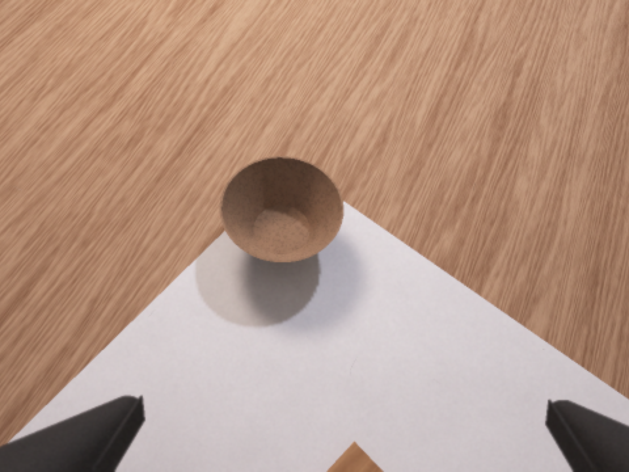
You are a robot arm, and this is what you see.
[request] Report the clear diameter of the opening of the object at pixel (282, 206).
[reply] 11.0 cm
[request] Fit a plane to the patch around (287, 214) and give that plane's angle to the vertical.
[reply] 89 deg
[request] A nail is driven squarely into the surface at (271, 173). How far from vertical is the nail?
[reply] 58 deg
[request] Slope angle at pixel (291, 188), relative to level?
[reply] 57 deg
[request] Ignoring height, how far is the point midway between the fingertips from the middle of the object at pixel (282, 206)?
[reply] 23.6 cm
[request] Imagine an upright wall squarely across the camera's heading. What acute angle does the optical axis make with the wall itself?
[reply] 28 deg
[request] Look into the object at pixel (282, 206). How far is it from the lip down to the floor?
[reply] 4.4 cm
